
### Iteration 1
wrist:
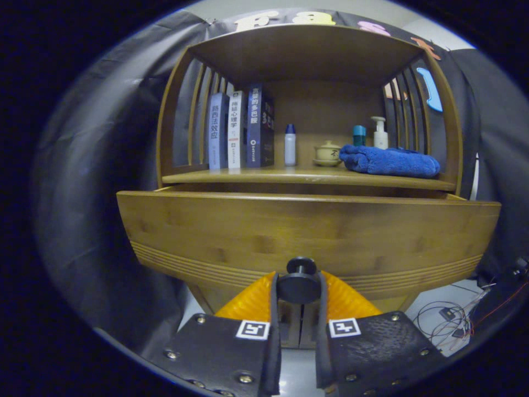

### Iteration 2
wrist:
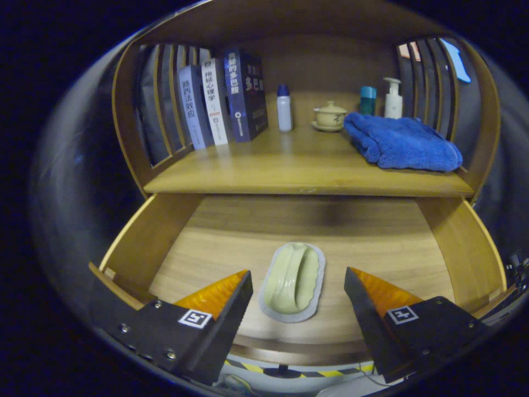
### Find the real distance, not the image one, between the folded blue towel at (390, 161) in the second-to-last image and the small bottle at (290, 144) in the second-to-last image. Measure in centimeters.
28.6 cm

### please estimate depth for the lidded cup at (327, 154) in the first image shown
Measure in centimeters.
43.8 cm

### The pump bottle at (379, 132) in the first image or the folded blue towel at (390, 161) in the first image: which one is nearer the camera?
The folded blue towel

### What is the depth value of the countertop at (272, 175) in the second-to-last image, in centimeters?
25.2 cm

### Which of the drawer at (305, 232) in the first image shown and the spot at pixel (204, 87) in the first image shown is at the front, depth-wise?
The drawer at (305, 232) in the first image shown

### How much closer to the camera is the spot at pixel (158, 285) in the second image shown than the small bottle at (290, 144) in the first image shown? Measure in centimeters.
22.9 cm

